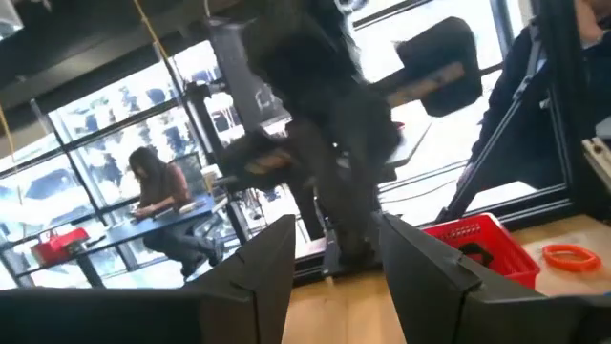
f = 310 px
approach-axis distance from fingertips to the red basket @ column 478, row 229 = 30 cm
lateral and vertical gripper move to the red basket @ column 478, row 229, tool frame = 24 cm right; 17 cm down
